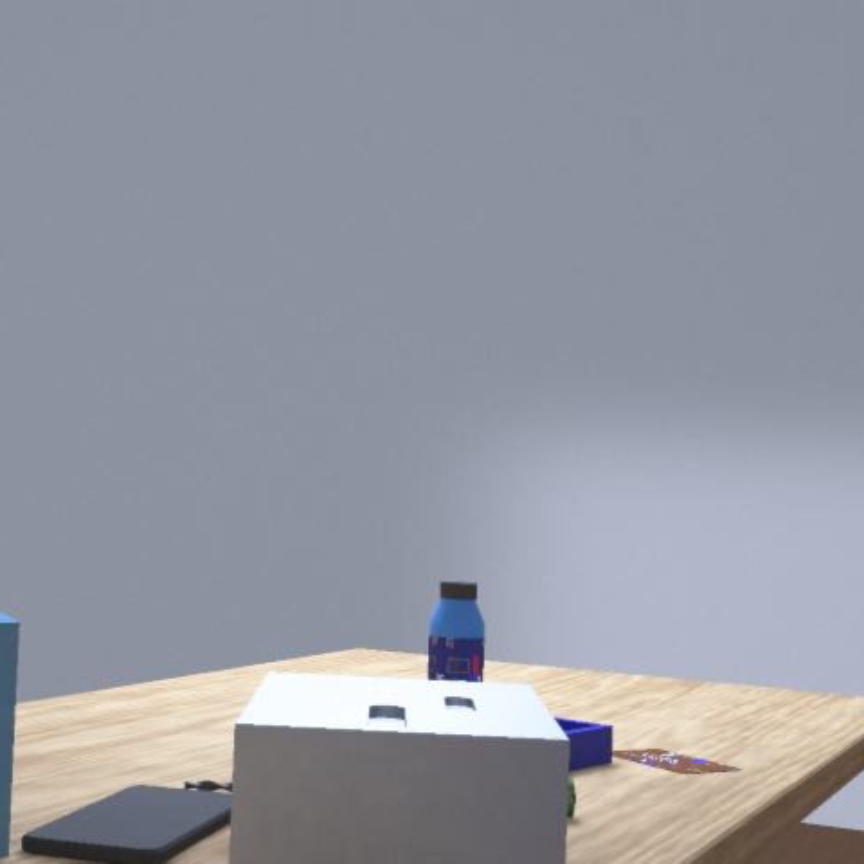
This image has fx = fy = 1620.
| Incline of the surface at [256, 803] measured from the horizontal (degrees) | 90 |
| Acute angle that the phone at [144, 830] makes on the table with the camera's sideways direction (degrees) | 79 |
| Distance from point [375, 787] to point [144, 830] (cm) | 16.0 |
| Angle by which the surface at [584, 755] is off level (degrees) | 90 |
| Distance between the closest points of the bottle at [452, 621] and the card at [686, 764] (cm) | 16.9 |
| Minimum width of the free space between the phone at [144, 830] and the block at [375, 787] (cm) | 0.9 |
